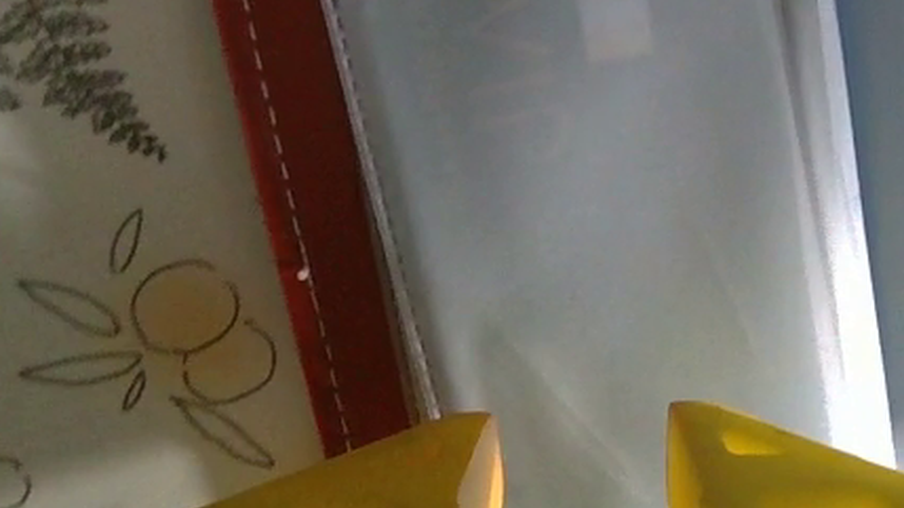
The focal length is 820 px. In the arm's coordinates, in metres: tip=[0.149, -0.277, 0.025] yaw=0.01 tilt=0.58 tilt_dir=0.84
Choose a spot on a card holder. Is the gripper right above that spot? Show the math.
Card holder: pixel (593, 125)
Spot straight below the gripper: (551, 421)
Gap right in the image: about 0.005 m
Gap up in the image: about 0.037 m
Image right, in the arm's axes = (cos(yaw), sin(yaw)) = (cos(0.01), sin(0.01)) = (1.000, 0.010)
Image up, in the arm's axes = (-sin(yaw), cos(yaw)) = (-0.010, 1.000)
Move = gap right * image right + gap up * image up = 0.005 * (1.000, 0.010) + 0.037 * (-0.010, 1.000) = (0.005, 0.037) m
Goal = tip + move = (0.149, -0.277) + (0.005, 0.037) = (0.154, -0.240) m
Length of the move = sqrt(0.005^2 + 0.037^2) = 0.037 m
Lined up (within 0.02 m)? 0.037 >= 0.02, so no
